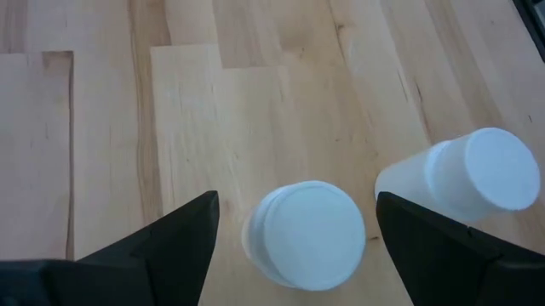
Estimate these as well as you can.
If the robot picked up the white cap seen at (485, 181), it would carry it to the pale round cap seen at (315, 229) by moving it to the left in the frame.
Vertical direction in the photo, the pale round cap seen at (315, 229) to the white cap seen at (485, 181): up.
